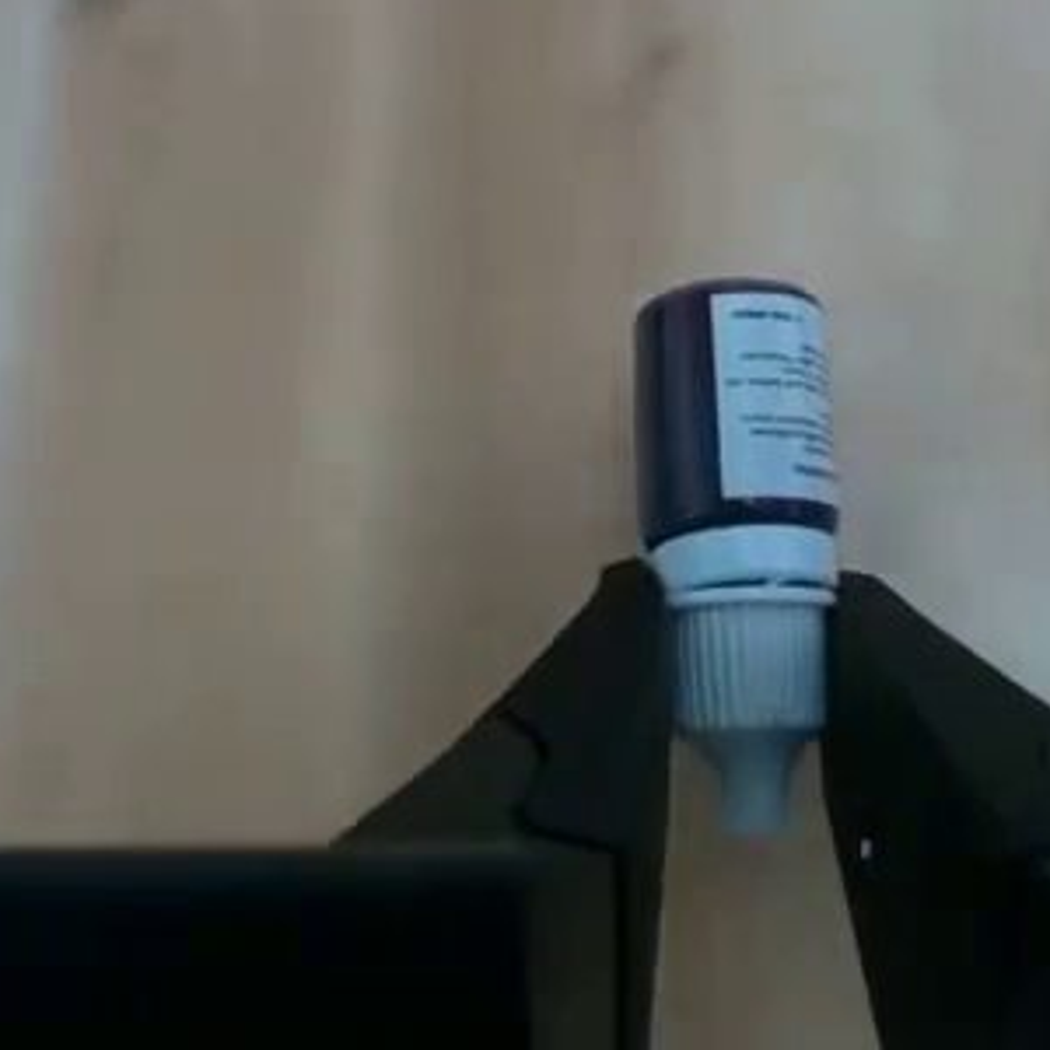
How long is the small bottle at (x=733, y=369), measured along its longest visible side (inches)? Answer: 1.9 in
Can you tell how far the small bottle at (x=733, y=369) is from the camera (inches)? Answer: 4.0 in
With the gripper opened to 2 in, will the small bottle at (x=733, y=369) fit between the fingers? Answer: yes
